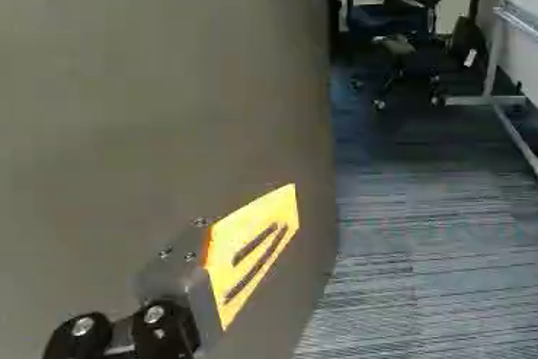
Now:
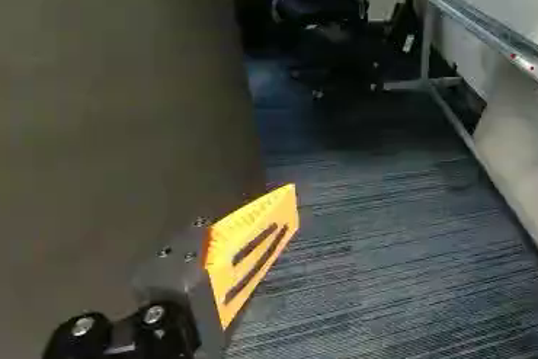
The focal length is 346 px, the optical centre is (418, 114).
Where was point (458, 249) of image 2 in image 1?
[525, 284]
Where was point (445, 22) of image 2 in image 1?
[513, 39]
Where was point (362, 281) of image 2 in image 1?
[423, 307]
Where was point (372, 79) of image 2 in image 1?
[434, 92]
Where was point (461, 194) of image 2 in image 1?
[527, 223]
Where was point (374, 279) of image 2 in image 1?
[436, 307]
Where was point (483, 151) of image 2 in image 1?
out of view
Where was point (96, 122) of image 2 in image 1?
[207, 135]
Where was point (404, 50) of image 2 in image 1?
[466, 64]
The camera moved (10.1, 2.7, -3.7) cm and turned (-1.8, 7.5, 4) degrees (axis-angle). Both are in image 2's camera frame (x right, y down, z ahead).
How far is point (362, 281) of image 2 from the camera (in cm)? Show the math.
In image 1: (423, 307)
Lens distortion: small
Without the rotation = (423, 307) rotated by (1.8, -7.5, -4) degrees = (391, 295)
Parallax in x = 391 - 362 = 29 px
Pixels from centre = 391 - 418 = -27 px
Depth = (focal length × move right - pixels from centre × move ahead) / parallax = (346 × 10.1 - (-27) × (-3.7)) / 29 = (3494.6 - 99.9) / 29 = 3394.7 / 29 = 117.1 cm
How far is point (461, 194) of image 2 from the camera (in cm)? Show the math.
In image 1: (527, 223)
Lens distortion: small
Without the rotation = (527, 223) rotated by (1.8, -7.5, -4) degrees = (485, 202)
Parallax in x = 485 - 461 = 24 px
Pixels from centre = 485 - 418 = 67 px
Depth = (focal length × move right - pixels from centre × move ahead) / parallax = (346 × 10.1 - 67 × (-3.7)) / 24 = (3494.6 - (-247.9)) / 24 = 3742.5 / 24 = 155.9 cm
